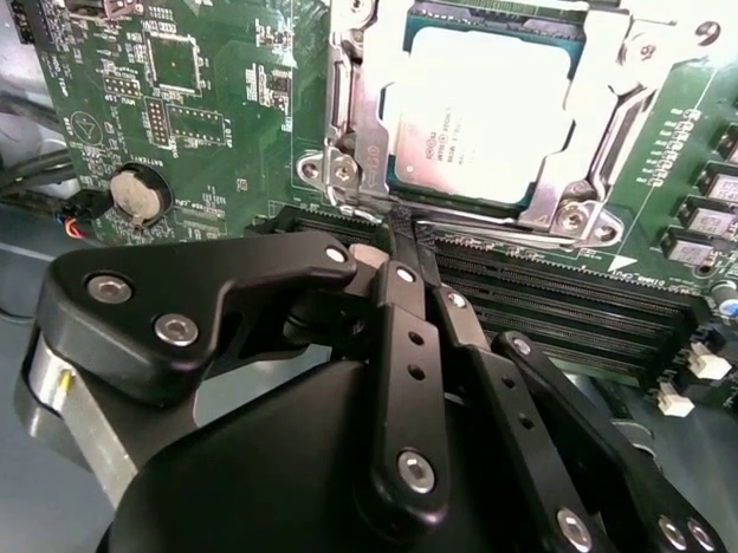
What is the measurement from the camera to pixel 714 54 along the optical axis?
10.8cm

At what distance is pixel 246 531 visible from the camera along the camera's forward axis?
54 mm

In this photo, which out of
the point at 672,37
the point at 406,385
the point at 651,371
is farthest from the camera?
the point at 651,371

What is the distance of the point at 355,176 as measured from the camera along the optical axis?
14.4 centimetres

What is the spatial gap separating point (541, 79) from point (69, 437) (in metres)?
0.124

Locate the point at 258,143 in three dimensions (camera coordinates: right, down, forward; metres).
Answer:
(-0.036, -0.043, 0.152)

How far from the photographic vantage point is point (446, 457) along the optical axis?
6.7 centimetres

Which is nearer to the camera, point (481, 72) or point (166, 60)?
point (481, 72)

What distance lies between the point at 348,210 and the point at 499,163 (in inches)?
2.01

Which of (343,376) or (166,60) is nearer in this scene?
(343,376)

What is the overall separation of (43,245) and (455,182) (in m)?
0.187

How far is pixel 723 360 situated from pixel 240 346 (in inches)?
5.51

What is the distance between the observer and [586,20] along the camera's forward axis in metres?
0.106

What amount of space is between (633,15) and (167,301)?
0.382 ft

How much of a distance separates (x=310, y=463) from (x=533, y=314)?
0.121 m

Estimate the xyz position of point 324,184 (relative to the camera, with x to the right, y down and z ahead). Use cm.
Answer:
(-1.4, -3.0, 15.4)

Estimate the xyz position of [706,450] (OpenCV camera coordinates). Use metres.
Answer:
(0.117, 0.060, 0.161)

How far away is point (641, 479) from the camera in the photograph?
0.086 metres

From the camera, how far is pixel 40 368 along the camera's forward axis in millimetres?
73

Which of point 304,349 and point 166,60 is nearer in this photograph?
point 304,349

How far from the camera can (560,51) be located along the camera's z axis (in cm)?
10.9

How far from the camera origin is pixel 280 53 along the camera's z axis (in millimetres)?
132

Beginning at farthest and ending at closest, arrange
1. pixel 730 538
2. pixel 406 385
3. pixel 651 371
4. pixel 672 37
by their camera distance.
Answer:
pixel 651 371 > pixel 730 538 > pixel 672 37 > pixel 406 385
